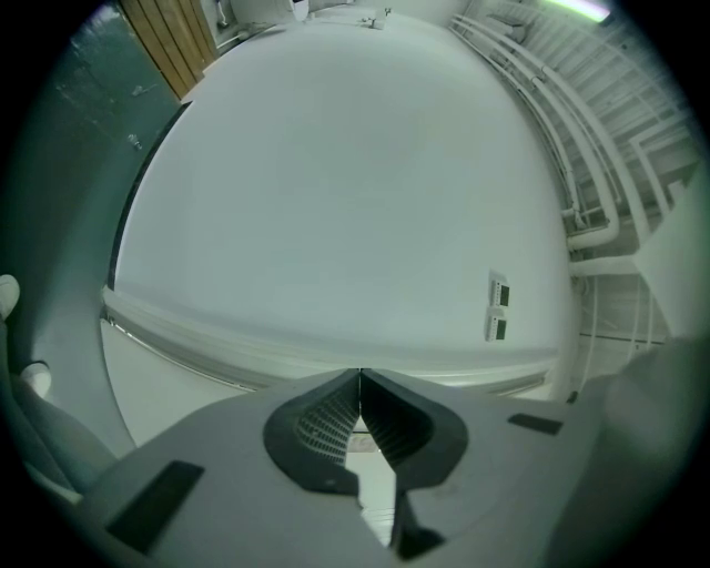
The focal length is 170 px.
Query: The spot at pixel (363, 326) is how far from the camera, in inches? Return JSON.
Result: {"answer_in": 15.2}
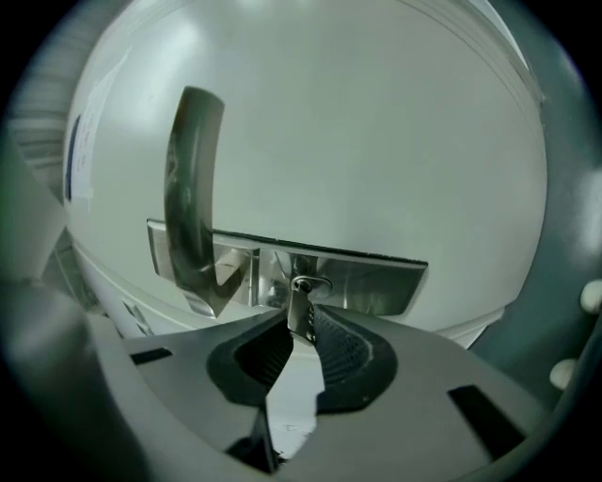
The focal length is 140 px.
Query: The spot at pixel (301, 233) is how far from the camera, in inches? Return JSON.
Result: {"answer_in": 5.2}
